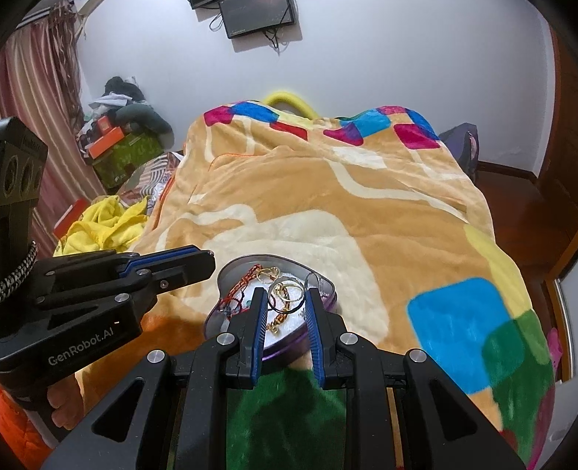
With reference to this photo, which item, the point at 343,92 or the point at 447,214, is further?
the point at 343,92

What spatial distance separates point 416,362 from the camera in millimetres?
61

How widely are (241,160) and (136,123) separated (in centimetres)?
140.3

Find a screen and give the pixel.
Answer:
[256, 13]

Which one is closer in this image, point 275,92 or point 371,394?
point 371,394

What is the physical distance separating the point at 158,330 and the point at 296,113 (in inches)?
54.17

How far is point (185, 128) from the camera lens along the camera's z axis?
4.778ft

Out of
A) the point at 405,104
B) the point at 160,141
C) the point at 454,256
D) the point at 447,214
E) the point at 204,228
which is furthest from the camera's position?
the point at 160,141

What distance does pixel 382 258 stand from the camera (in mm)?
201

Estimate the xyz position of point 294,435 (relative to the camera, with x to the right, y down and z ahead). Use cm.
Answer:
(0.5, 12.8, 10.4)

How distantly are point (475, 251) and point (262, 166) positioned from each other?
0.964 ft

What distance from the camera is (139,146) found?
51.84 inches

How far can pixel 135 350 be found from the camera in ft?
0.482

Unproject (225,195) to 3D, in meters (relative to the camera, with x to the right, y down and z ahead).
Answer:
(-0.090, -0.055, 0.310)

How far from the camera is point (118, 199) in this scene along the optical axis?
25.19 inches

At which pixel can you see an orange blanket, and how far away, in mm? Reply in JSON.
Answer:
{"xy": [364, 202], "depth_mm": 255}

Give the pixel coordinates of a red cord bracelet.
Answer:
(240, 286)

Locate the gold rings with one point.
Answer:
[286,294]

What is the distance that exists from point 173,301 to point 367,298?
17.9 centimetres

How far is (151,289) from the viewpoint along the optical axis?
0.091 meters

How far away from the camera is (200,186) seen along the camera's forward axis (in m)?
0.467

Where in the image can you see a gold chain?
[276,322]
